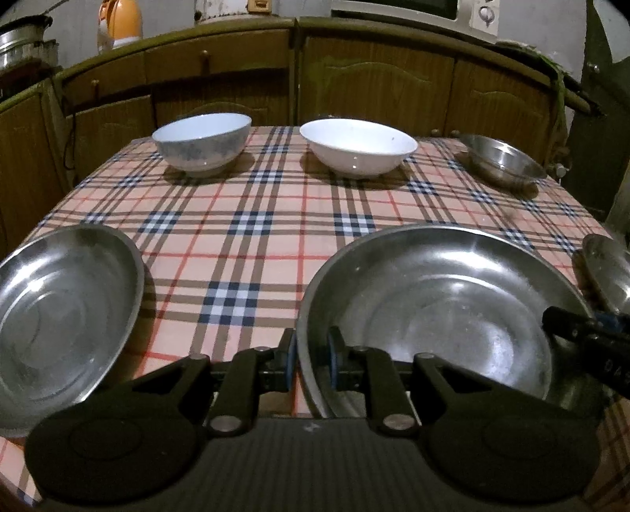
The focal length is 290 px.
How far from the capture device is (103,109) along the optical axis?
595 millimetres

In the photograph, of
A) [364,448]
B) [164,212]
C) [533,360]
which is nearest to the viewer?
[364,448]

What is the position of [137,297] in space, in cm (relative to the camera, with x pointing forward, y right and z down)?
(17.4, -12.1, 2.0)

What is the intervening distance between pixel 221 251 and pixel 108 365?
14.2cm

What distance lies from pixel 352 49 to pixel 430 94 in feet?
0.718

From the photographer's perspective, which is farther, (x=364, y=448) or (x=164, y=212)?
(x=164, y=212)

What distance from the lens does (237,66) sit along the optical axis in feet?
1.803

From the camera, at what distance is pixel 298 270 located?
23.4 cm

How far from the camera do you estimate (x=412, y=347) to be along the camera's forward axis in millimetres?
179

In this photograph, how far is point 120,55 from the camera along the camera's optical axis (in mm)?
499

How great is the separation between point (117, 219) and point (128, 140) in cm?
58.9

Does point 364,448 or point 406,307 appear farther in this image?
point 406,307

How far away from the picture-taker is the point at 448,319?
19.5 centimetres

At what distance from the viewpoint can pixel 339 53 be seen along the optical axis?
546mm

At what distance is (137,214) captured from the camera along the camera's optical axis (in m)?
0.287

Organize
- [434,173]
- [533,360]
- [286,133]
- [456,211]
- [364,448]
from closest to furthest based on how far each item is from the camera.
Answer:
[364,448] → [533,360] → [456,211] → [434,173] → [286,133]

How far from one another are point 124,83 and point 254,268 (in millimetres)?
752

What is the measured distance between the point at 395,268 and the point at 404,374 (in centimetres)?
13.2

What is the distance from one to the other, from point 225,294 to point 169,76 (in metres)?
0.673

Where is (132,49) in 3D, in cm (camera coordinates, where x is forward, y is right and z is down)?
(49.4, -48.0, -57.7)

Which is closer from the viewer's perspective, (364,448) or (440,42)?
(364,448)

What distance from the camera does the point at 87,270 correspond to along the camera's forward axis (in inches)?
8.27

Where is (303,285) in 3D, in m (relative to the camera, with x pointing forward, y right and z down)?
(0.222, -0.008, 0.013)
